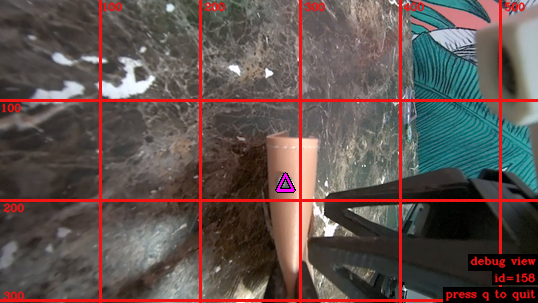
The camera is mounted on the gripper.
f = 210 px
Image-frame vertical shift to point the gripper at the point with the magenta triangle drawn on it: up
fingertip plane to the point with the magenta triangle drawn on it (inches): 0.3
